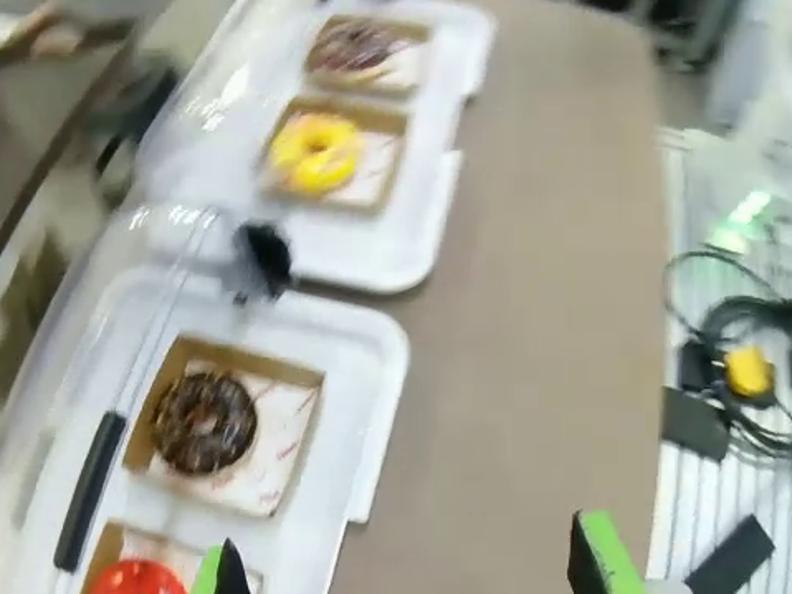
<question>Which half of the frame is the worse place to drop a tool that must not touch the red-glazed donut at pixel (134, 588), left or right?</question>
<answer>Left.</answer>
<question>For a loop over y counting down from height-1 in top-left-origin pixel coordinates, which is reached first, the red-glazed donut at pixel (134, 588) or the chocolate donut at pixel (205, 422)?</question>
<answer>The red-glazed donut.</answer>
<question>Taking the top-left corner as the origin, which would have the maximum y pixel coordinate, the chocolate donut at pixel (205, 422) or the red-glazed donut at pixel (134, 588)?</question>
<answer>The red-glazed donut.</answer>
